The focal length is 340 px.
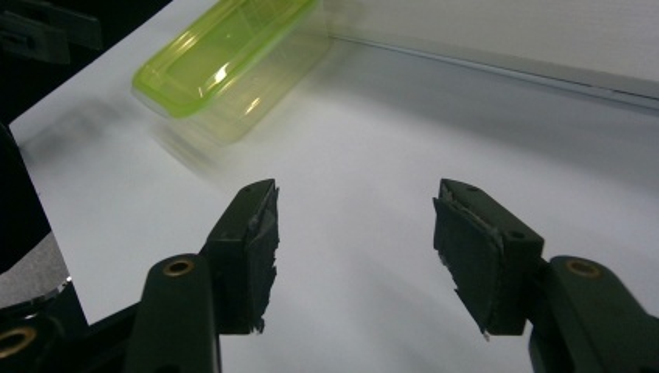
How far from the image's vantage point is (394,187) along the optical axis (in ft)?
0.627

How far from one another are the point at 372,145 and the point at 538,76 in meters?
0.102

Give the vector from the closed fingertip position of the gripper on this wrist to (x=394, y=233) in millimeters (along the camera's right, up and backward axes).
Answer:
(25, -18, -63)

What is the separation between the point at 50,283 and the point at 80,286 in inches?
52.61

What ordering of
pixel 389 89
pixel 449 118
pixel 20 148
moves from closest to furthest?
pixel 449 118 → pixel 389 89 → pixel 20 148

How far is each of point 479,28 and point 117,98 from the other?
36.3cm

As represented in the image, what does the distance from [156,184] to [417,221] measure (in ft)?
0.660

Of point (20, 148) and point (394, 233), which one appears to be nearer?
point (394, 233)

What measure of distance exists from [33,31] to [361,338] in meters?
0.280

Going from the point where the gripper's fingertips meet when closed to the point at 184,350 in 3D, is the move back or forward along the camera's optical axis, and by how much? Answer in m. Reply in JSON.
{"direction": "back", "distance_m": 0.064}

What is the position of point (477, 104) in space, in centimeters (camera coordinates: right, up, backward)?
(9.0, 4.9, -20.2)

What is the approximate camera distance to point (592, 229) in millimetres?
146

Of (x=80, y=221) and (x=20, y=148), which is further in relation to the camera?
(x=20, y=148)

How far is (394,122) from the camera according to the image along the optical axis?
21.8 cm

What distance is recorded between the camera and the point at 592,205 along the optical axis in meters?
0.151

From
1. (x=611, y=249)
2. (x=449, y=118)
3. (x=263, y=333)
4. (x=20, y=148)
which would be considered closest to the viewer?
(x=611, y=249)

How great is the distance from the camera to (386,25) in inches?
10.04

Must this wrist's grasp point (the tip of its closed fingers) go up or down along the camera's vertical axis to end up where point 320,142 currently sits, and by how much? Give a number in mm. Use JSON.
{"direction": "up", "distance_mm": 36}

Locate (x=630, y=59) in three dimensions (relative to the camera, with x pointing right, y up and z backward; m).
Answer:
(0.151, 0.063, -0.168)

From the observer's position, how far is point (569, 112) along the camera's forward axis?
0.179 m

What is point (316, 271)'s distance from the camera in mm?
178

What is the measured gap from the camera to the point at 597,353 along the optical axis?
49mm

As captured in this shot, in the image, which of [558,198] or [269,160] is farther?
[269,160]

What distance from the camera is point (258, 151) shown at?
244 mm

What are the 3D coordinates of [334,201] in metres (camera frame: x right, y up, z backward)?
(0.004, -0.009, -0.199)

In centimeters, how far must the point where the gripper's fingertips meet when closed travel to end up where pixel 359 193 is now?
8.4

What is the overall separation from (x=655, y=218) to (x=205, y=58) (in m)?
0.280
